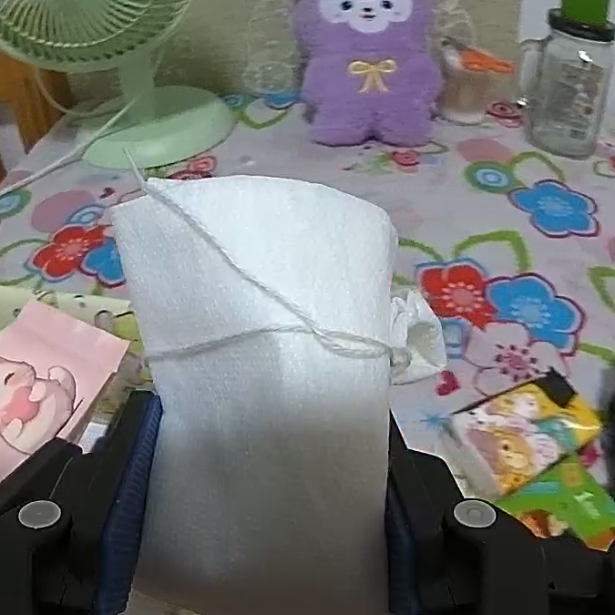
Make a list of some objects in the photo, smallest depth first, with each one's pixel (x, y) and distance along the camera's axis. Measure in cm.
- yellow snack packet: [504, 441]; 24.1 cm
- glass jar: [564, 76]; 45.5 cm

